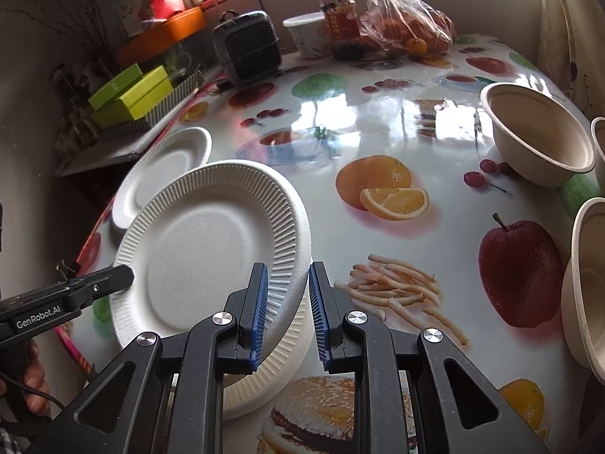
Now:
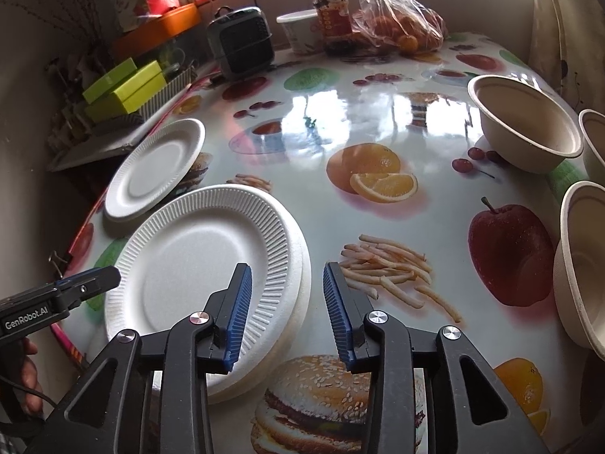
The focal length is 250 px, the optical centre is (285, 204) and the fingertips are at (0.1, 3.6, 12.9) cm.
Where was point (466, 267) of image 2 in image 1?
[475, 288]
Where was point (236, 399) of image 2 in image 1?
[244, 417]
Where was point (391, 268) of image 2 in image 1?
[399, 289]
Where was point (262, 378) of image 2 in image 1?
[270, 396]
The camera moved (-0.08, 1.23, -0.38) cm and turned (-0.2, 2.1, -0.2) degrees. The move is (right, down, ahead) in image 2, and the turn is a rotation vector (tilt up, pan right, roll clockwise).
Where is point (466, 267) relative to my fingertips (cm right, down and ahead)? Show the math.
In image 1: (475, 288)
Lens distortion: too large to triangulate
Depth by eye ~ 12.6 cm
Right of the camera ~ 11.6 cm
Down from the camera ~ 4.0 cm
Offset = (right, down, depth) - fingertips = (11.6, 4.0, 12.6) - (0.1, 3.6, 12.9) = (11.5, 0.4, -0.3) cm
If I closed now, would that point be between the fingertips? no
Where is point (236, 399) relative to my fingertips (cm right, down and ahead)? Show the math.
In image 1: (244, 417)
Lens distortion: too large to triangulate
Depth by eye ~ 11.3 cm
Right of the camera ~ -2.9 cm
Down from the camera ~ 11.5 cm
Offset = (right, down, depth) - fingertips = (-2.9, 11.5, 11.3) - (0.1, 3.6, 12.9) = (-3.0, 7.9, -1.6) cm
If I closed now, would that point be between the fingertips? no
